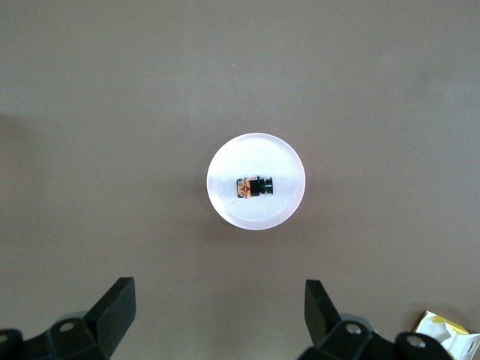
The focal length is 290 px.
[request] How should the TCP move, along its own three axes, to reach the plate at pixel (255, 154)?
[reply] Right: 4.0 cm; up: 6.5 cm; forward: 39.9 cm.
